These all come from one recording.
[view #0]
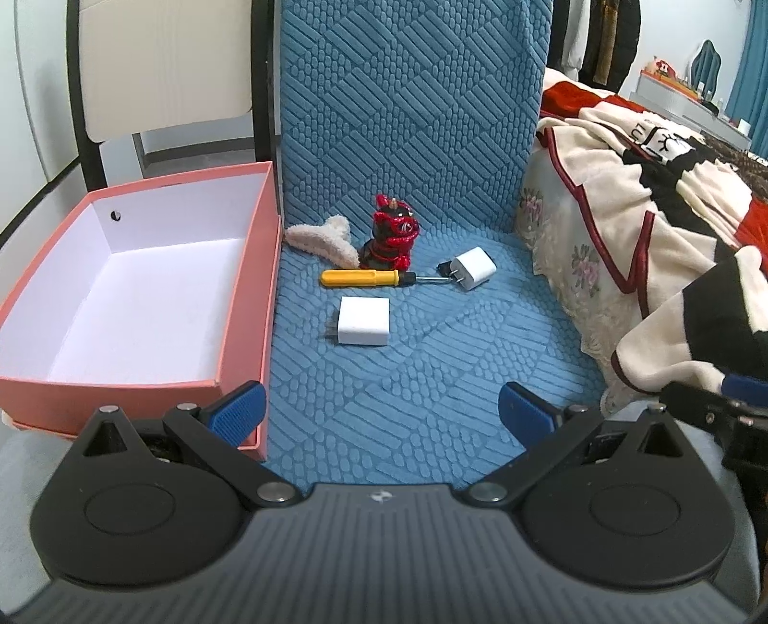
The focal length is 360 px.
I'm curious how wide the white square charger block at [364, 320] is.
51 millimeters
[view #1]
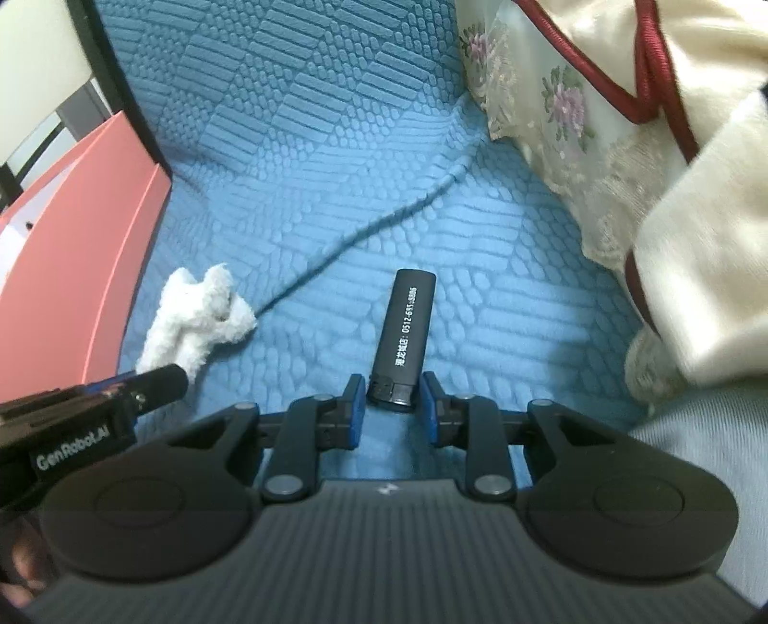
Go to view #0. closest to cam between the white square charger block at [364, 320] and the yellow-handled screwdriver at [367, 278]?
the white square charger block
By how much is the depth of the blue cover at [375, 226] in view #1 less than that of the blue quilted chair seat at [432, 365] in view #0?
117 millimeters
